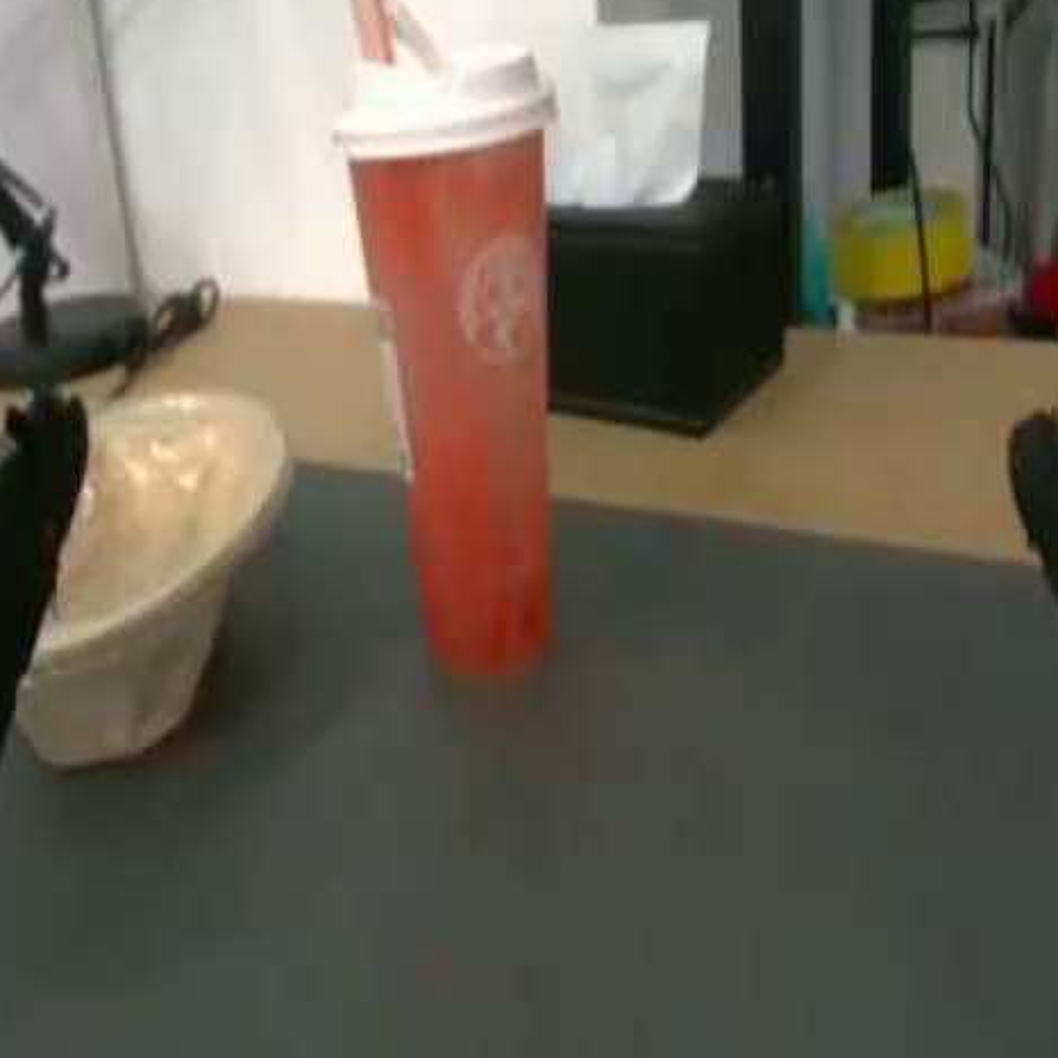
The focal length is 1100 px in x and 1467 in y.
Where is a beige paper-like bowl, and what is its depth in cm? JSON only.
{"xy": [191, 468], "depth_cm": 56.5}
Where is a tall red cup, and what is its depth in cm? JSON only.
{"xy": [441, 146], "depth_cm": 39.6}
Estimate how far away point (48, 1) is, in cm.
107.3
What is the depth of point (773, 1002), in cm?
31.7
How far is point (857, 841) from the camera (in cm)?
36.4
